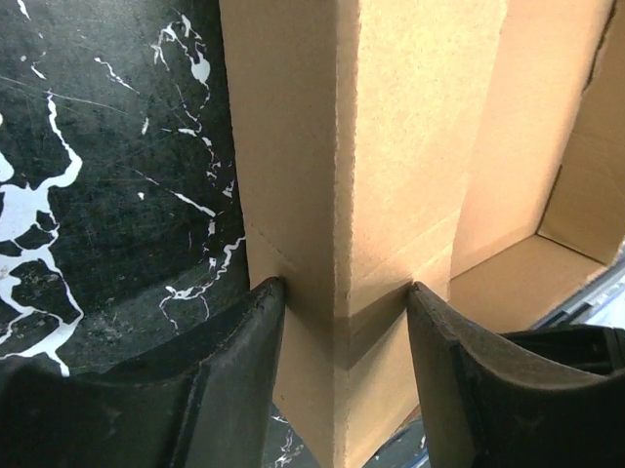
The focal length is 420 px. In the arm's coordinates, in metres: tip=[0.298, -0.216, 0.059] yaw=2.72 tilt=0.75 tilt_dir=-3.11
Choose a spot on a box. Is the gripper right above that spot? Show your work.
Box: pixel (417, 121)
Spot straight below the gripper: (344, 288)
Gap right in the image ≈ 0.011 m
Gap up in the image ≈ 0.062 m
Image right, in the arm's axes = (cos(yaw), sin(yaw)) = (cos(2.72), sin(2.72)) = (-0.912, 0.409)
Image up, in the arm's axes = (-sin(yaw), cos(yaw)) = (-0.409, -0.912)
Move = gap right * image right + gap up * image up = 0.011 * (-0.912, 0.409) + 0.062 * (-0.409, -0.912) = (-0.035, -0.052) m
New position = tip + move = (0.298, -0.216) + (-0.035, -0.052) = (0.263, -0.268) m
Length of the move = sqrt((-0.035)^2 + (-0.052)^2) = 0.063 m
Lined up (within 0.02 m)? 0.063 >= 0.02, so no
